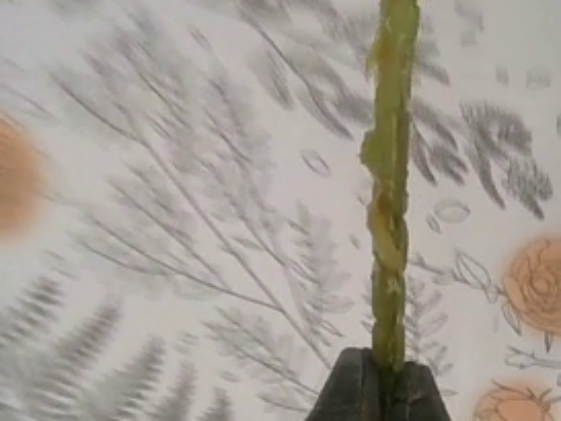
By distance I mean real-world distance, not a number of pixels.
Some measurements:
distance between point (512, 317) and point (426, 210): 3.8 cm.
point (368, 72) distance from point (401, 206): 3.7 cm.
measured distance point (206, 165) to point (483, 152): 7.9 cm.
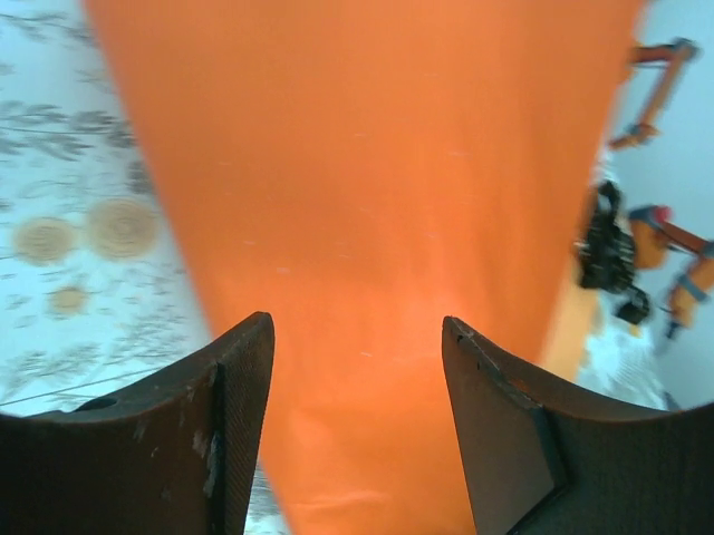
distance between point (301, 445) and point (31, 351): 17.7 cm.
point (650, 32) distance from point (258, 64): 63.3 cm.
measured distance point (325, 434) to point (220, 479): 23.3 cm.
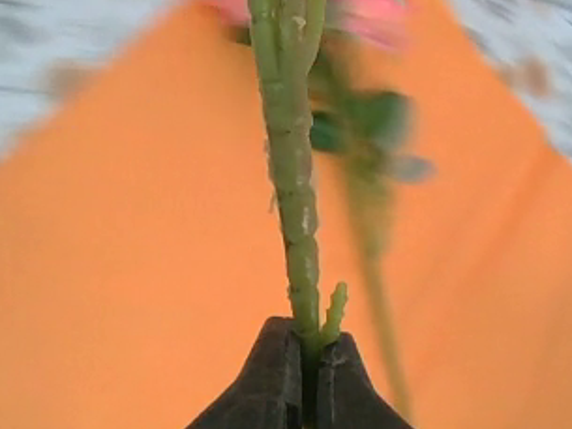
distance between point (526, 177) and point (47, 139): 38.8 cm.
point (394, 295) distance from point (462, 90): 17.7 cm.
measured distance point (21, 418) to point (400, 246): 27.2 cm.
